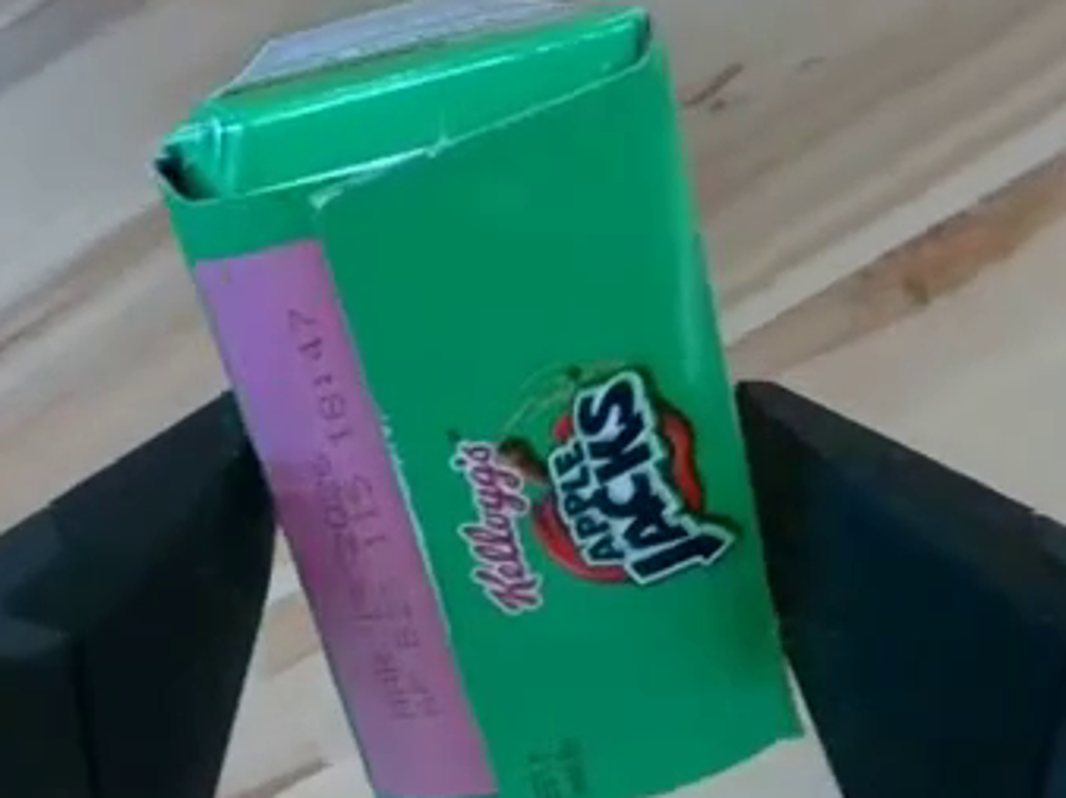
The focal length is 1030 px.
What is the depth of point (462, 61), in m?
0.07
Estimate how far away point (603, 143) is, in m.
0.07
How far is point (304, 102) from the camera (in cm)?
7.4
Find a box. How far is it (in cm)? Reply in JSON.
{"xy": [427, 184], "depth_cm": 7.4}
